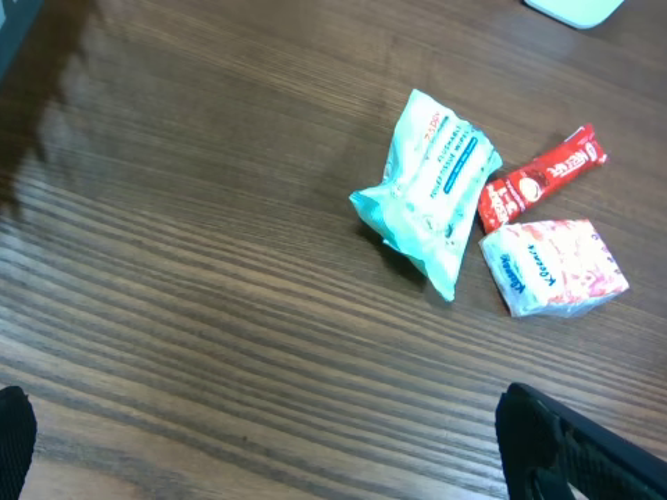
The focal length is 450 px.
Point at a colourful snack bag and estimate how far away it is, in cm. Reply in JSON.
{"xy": [420, 207], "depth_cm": 25.8}
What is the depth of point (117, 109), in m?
0.271
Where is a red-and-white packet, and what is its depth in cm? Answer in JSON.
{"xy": [512, 193], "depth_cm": 30.9}
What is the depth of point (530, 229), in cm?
28.1
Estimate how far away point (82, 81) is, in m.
0.273
